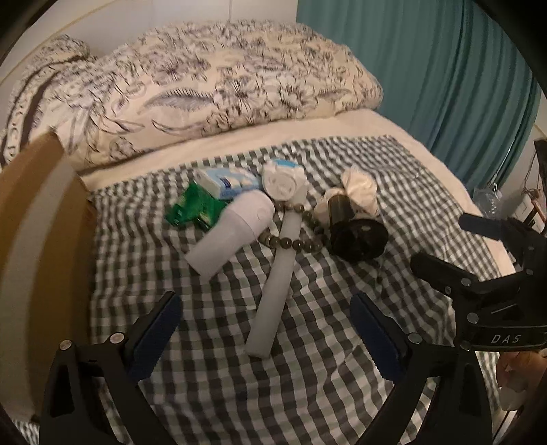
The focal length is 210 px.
I want to know how far the spot at pixel (308,58) is from the camera. I need it in inches.
14.8
What is the distance between the camera and the spot at pixel (194,251)? I need it in inches.
7.1
In this picture, how far from the camera is the spot at pixel (337,311)? I need it in inches.
7.0
